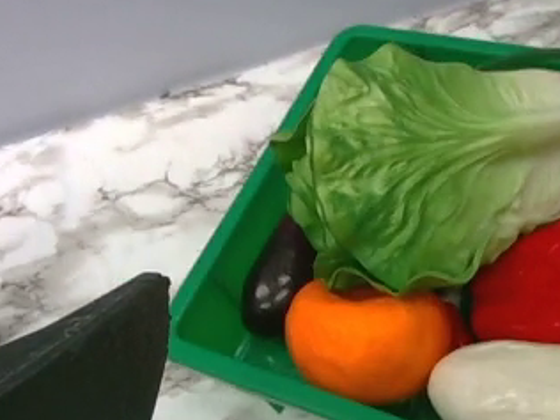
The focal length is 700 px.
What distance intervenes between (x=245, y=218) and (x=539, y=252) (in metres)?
0.17

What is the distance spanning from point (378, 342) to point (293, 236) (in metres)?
0.10

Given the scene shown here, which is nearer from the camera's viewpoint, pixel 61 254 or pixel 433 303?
pixel 433 303

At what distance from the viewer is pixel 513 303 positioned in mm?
321

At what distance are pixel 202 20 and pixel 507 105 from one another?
0.953 feet

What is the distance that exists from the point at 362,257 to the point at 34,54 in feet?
1.17

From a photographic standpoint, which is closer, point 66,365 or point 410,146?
point 66,365

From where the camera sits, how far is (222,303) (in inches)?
15.73

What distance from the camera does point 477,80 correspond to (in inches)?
13.18

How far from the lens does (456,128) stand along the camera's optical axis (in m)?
0.32

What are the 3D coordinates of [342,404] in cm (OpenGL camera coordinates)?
(2.9, -8.9, -31.8)

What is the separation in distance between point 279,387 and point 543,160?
0.17 m

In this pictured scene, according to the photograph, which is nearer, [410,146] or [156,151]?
[410,146]

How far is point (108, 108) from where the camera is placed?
23.59 inches

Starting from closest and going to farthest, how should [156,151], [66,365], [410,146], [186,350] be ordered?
[66,365] < [410,146] < [186,350] < [156,151]

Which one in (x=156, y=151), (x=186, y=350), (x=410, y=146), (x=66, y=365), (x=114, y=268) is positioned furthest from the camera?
(x=156, y=151)

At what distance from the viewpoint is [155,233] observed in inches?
19.83

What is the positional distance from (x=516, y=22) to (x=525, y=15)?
0.034 feet

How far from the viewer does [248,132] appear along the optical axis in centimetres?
53.1

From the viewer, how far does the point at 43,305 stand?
1.641ft

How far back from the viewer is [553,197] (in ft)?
1.09

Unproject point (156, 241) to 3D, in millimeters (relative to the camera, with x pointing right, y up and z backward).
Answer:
(-82, -22, -499)

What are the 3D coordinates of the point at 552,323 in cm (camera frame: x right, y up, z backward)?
(12.3, -5.2, -30.2)
